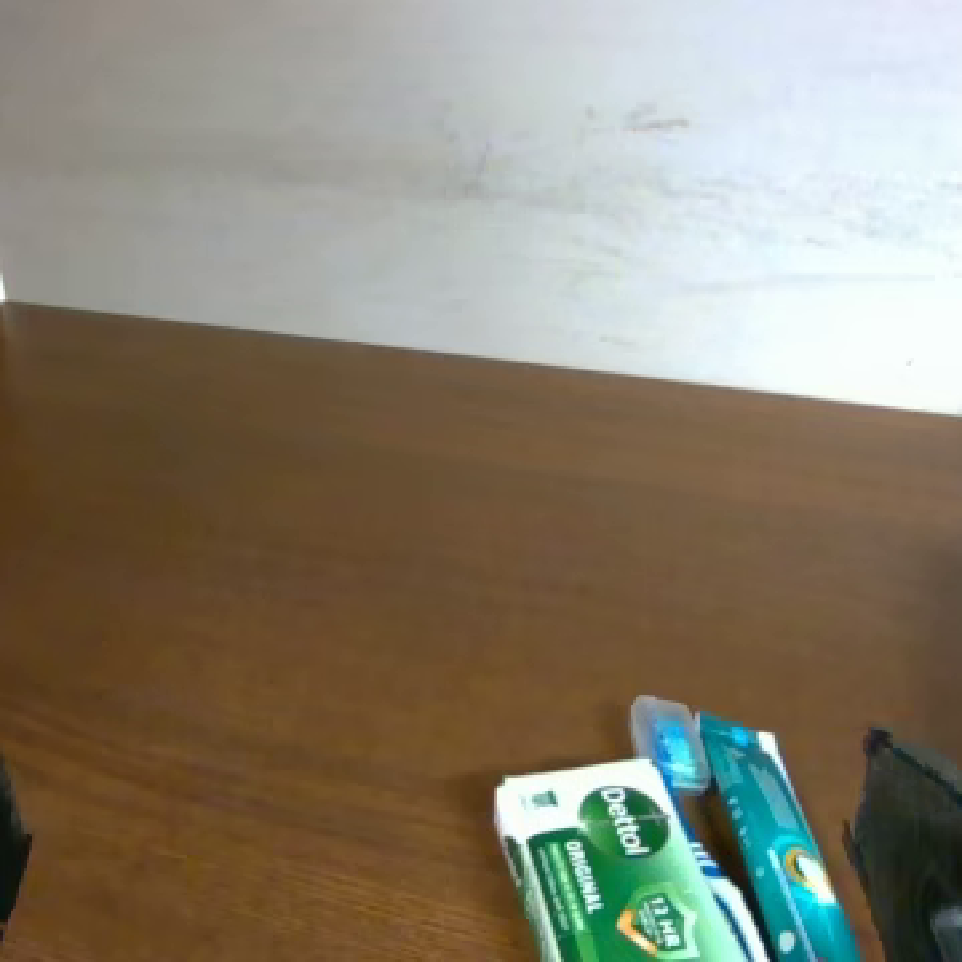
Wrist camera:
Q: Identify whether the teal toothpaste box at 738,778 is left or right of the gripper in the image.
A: right
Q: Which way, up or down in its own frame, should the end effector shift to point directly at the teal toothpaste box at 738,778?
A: down
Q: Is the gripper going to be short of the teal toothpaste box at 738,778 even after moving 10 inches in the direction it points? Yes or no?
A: no
